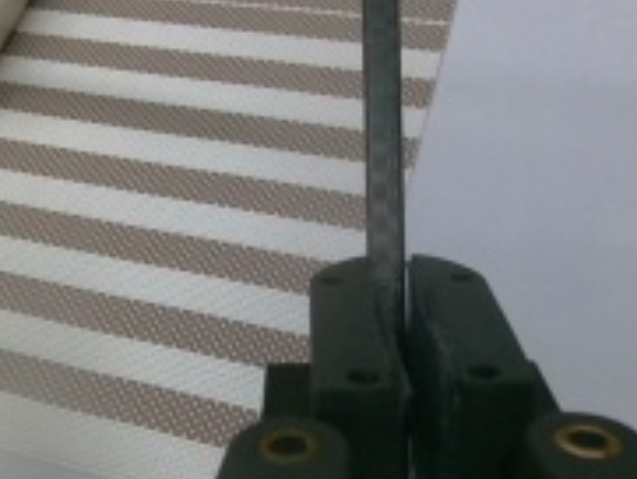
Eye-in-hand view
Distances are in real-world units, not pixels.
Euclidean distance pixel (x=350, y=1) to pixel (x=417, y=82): 4.3 cm
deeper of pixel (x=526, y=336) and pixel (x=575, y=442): pixel (x=526, y=336)
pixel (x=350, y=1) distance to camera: 26.1 cm
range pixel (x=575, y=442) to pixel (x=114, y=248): 17.5 cm
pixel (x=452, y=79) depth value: 23.8 cm
